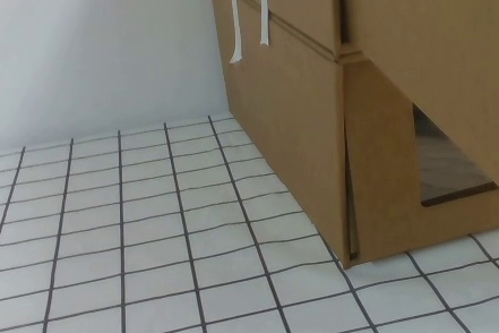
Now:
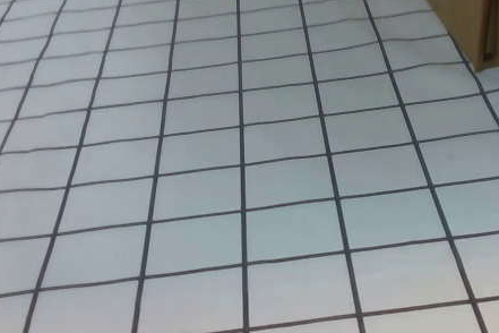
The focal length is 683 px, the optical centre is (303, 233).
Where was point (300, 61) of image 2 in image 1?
[182, 269]
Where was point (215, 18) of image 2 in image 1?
[98, 231]
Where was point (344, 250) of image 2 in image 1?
out of view
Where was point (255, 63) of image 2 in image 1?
[137, 275]
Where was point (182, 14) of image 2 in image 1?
[66, 228]
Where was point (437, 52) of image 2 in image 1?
[309, 252]
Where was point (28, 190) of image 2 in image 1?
out of view
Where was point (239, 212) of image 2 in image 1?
out of view
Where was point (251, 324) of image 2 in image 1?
out of view
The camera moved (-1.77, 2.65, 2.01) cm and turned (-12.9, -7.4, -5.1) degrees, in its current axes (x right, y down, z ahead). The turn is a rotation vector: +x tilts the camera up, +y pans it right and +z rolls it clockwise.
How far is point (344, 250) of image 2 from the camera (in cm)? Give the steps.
Same point in image 1: out of view, so can't triangulate
Depth ≈ 31.7 cm
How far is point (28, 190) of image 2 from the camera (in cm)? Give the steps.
Same point in image 1: out of view, so can't triangulate
Depth ≈ 37.6 cm
